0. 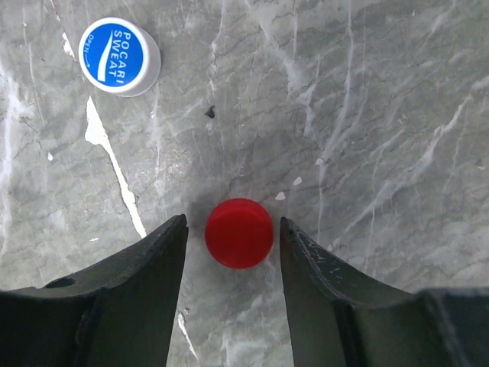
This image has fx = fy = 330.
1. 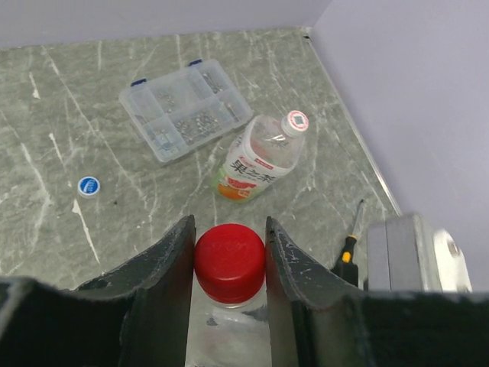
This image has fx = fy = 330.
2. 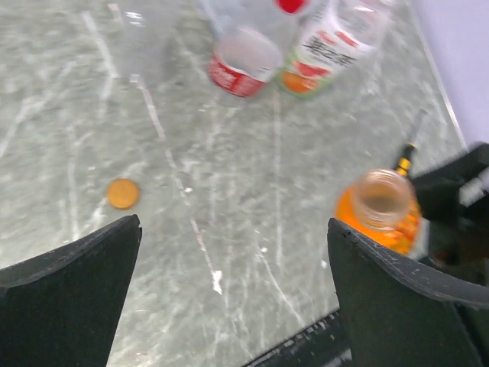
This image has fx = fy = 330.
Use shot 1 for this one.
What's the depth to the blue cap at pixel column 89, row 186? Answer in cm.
48.5 centimetres
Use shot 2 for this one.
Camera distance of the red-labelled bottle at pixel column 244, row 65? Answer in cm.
40.5 centimetres
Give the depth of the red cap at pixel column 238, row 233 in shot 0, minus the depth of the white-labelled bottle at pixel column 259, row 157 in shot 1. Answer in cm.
-28.5 centimetres
